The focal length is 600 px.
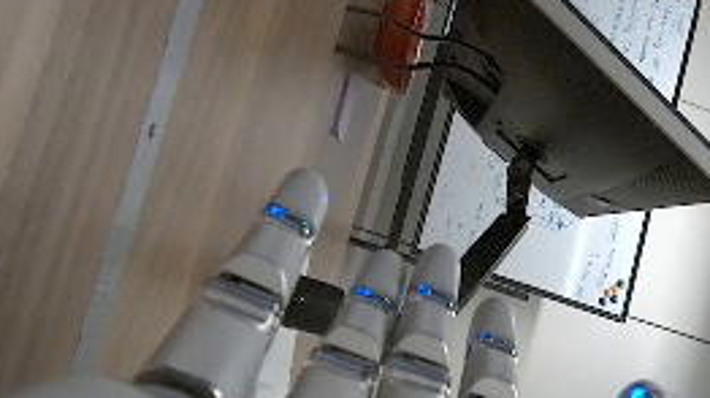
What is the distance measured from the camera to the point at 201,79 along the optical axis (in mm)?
320

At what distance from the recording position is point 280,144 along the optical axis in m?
0.49

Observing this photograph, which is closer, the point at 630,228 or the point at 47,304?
the point at 47,304

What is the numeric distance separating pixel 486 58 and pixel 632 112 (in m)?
0.23

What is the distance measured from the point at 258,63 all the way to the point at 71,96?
0.602 ft

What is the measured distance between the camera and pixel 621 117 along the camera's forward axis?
25.66 inches

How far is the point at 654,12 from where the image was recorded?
2.03 m

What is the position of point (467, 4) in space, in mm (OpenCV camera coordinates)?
(137, -207, 738)

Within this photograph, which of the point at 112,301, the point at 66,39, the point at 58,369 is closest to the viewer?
the point at 66,39

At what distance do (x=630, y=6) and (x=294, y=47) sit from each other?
194.8 cm

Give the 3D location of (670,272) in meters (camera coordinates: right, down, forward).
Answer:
(1.266, 0.250, 2.204)

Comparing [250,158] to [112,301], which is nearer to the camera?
[112,301]

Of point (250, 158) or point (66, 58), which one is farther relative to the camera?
point (250, 158)

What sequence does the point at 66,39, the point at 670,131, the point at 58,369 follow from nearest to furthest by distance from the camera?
the point at 66,39, the point at 58,369, the point at 670,131

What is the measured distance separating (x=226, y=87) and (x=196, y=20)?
0.06 m

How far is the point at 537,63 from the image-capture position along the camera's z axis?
2.330 ft

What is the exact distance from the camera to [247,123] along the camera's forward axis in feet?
1.31

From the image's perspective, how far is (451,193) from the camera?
2.15 meters

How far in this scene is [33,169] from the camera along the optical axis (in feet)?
0.71

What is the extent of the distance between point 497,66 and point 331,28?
299mm

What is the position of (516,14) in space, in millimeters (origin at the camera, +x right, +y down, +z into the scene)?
(178, -183, 671)

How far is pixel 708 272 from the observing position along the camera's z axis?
2.19 meters

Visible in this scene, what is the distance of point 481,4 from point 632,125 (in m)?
0.21
